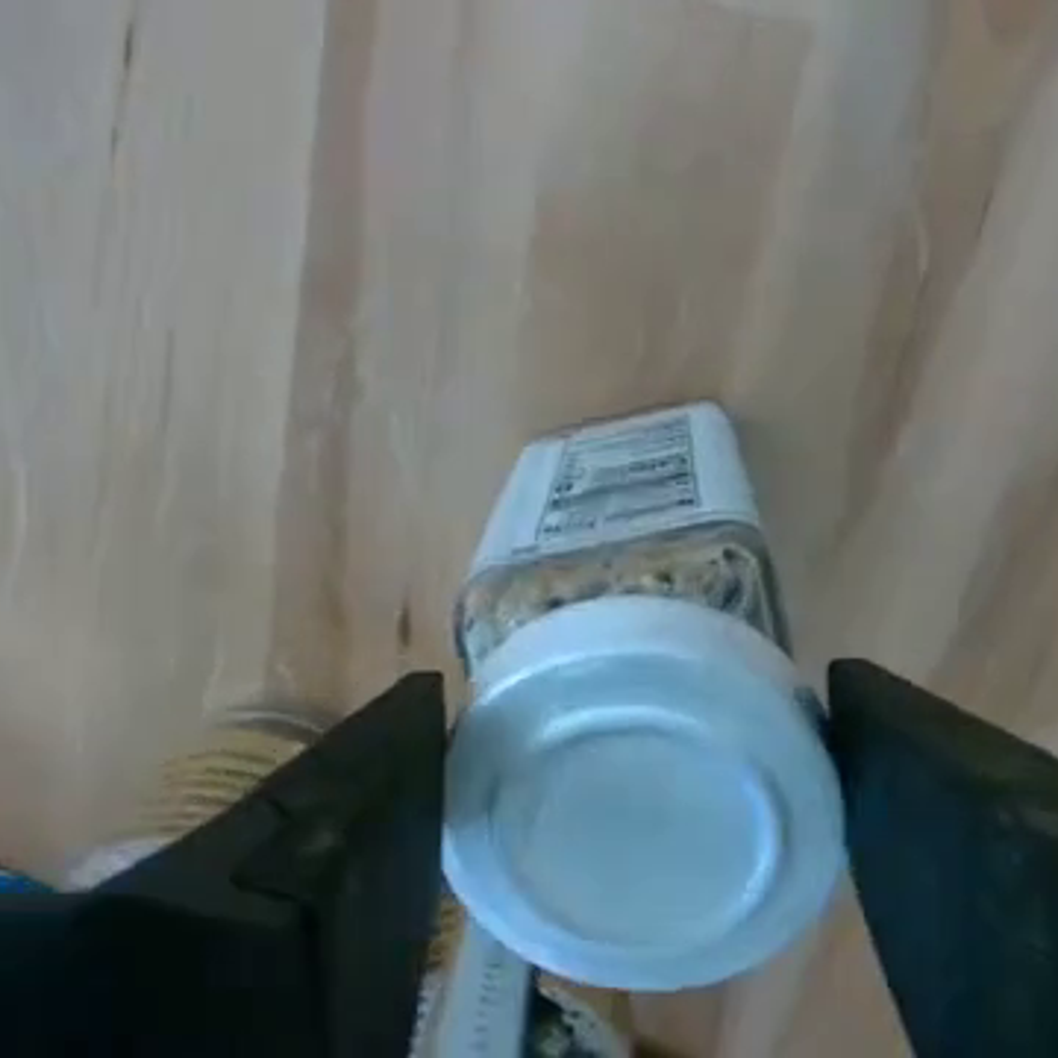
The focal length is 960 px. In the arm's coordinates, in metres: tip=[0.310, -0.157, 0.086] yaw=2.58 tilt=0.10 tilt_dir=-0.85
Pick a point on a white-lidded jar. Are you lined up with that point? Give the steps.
White-lidded jar: pixel (642, 792)
Where the gripper would land: (629, 703)
Offset right in the image ≈ 0.001 m
Offset up in the image ≈ 0.000 m
Image right, in the arm's axes = (cos(yaw), sin(yaw)) = (cos(2.58), sin(2.58)) = (-0.846, 0.533)
Image up, in the arm's axes = (-sin(yaw), cos(yaw)) = (-0.533, -0.846)
Move = offset right × image right + offset up × image up = 0.001 × (-0.846, 0.533) + 0.000 × (-0.533, -0.846) = (-0.001, 0.001) m
New position = tip + move = (0.310, -0.157) + (-0.001, 0.001) = (0.309, -0.156) m
Distance to move = √((-0.001)² + 0.001²) = 0.001 m
Lined up (within 0.02 m)? 0.001 < 0.02, so yes
